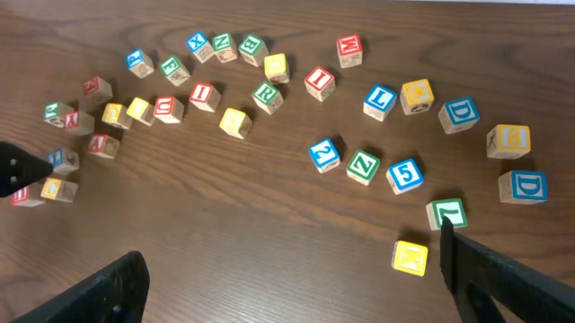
the blue-faced cube @ (x=404, y=175) left-right relation to gripper = Right
sideways alignment to the yellow block @ (x=410, y=254) = Right: 5 inches
the yellow block @ (x=410, y=254) approach depth from the fingertips = 7 inches
tool tip to the blue-faced cube @ (x=404, y=175) along axis = 9 inches
